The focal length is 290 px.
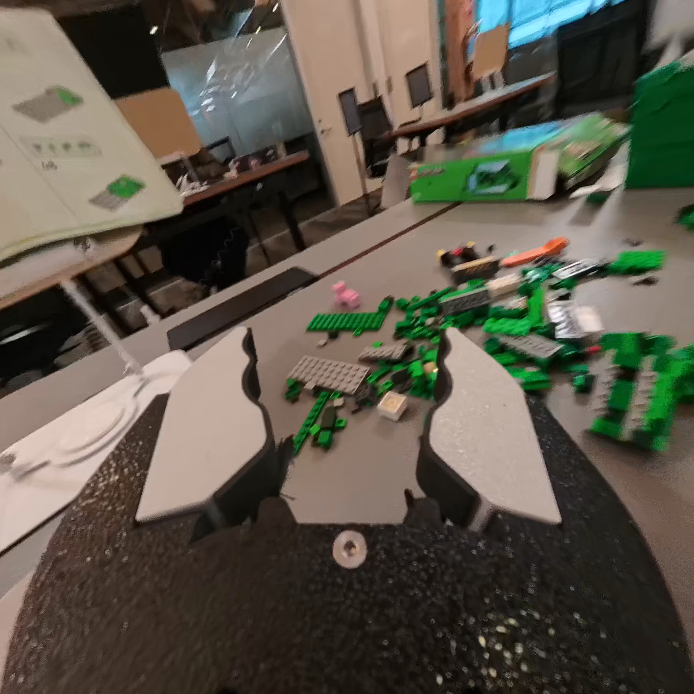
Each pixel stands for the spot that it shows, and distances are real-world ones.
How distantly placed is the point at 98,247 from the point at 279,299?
9.37 inches

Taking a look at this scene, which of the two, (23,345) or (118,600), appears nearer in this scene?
(118,600)

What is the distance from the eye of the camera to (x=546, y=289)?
0.830ft

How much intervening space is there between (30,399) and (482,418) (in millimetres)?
609

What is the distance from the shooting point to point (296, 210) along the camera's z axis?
411.3cm

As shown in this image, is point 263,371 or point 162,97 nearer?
point 263,371

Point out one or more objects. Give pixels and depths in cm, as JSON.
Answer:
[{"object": "grey worktop", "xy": [375, 477], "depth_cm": 19.5}]

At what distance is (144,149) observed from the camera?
0.311 meters

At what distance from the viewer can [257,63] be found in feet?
10.187

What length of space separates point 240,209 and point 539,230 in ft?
4.965

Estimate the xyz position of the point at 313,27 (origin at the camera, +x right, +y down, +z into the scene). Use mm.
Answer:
(-367, -3544, 3228)

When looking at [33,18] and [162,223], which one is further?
[162,223]

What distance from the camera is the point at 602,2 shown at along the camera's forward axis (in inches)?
135.78

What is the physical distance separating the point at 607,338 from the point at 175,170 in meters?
1.780

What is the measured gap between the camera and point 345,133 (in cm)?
381.2

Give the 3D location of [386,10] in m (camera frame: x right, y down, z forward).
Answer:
(0.480, -4.079, 3.528)

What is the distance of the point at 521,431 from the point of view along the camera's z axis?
0.249 feet

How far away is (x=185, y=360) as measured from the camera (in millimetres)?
382
